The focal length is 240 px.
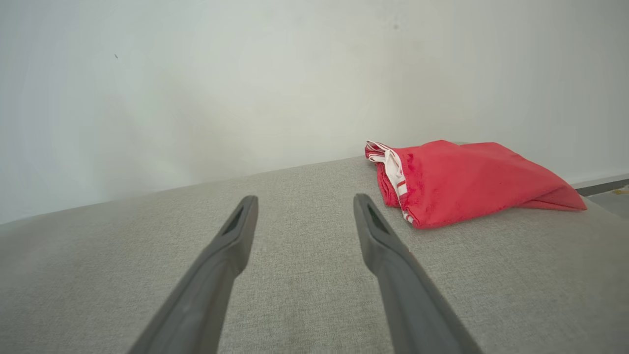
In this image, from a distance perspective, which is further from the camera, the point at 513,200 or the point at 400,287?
the point at 513,200

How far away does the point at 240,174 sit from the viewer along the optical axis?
60.2 cm

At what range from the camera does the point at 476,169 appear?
0.276m

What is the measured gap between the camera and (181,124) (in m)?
0.537

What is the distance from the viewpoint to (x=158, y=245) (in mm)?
277

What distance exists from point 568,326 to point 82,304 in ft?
1.311

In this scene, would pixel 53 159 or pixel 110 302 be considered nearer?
pixel 110 302

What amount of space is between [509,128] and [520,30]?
214 millimetres

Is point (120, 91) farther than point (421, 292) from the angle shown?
Yes

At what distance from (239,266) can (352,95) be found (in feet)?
1.713

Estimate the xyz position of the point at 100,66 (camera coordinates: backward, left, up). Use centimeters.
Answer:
(-47.1, 43.7, 26.1)

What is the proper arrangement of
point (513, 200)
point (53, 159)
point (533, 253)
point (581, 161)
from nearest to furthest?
point (533, 253) → point (513, 200) → point (53, 159) → point (581, 161)

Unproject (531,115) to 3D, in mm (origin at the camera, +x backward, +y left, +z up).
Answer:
(-575, -533, 194)

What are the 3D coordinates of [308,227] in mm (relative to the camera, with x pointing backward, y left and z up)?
(-267, 7, -37)

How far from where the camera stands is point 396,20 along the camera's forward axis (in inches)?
18.56

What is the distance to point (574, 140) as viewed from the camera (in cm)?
61.3

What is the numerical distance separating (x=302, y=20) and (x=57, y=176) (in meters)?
0.696

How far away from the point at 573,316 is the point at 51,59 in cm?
85.7

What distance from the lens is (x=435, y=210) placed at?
0.784 feet

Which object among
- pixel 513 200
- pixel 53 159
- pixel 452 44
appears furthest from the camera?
pixel 53 159

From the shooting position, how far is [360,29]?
1.559 ft

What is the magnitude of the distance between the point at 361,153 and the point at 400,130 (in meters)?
0.105

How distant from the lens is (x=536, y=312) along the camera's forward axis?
0.163 meters
